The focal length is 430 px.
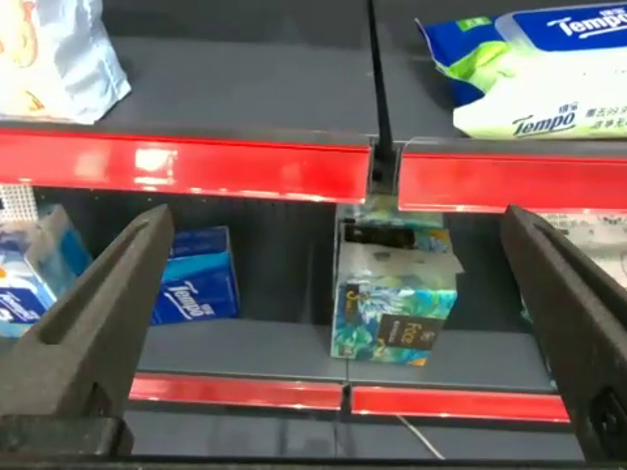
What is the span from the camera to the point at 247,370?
23.93 inches

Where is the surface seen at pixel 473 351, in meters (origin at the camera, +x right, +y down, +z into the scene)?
(0.230, 0.169, 0.627)

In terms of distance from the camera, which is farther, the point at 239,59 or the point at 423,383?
the point at 423,383

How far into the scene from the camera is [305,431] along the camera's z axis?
914mm

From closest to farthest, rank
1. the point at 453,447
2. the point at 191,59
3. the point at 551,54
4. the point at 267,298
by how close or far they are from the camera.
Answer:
the point at 551,54
the point at 191,59
the point at 267,298
the point at 453,447

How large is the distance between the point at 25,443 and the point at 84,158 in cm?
27.3

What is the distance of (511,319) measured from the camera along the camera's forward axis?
0.67 meters

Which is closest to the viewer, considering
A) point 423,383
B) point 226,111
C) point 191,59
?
point 226,111

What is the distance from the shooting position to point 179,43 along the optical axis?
37.8 cm

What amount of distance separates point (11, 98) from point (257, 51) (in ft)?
0.63

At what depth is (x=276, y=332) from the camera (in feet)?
2.13

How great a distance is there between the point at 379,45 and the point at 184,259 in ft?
1.12

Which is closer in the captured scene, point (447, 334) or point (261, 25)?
point (261, 25)

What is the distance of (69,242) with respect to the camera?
1.865 feet

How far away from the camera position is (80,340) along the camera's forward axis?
0.08m

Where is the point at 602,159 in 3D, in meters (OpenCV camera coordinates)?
(0.188, -0.049, 0.285)

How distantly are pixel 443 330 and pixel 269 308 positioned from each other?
0.26 meters

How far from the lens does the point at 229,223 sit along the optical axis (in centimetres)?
77.5

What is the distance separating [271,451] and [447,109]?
0.81 metres

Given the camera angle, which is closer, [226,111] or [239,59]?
[226,111]

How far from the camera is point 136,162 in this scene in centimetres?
29.4

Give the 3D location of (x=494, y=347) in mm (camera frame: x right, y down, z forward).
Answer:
(261, 164, 632)

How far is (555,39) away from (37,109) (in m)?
0.33
